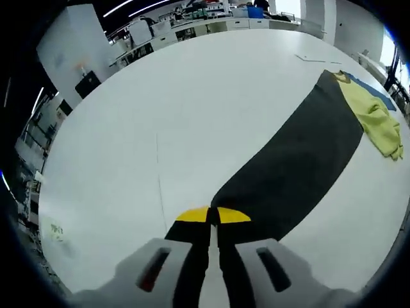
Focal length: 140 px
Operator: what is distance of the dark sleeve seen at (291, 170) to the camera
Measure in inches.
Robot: It's about 5.4 in away.
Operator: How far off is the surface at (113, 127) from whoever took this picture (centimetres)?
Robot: That's 29.5 cm.
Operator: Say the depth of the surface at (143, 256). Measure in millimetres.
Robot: 45 mm, roughly.
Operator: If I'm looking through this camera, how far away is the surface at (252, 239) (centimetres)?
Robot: Looks like 6.4 cm.
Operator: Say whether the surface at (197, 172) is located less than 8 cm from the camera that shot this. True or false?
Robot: false
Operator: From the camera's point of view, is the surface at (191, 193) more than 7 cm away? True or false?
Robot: true
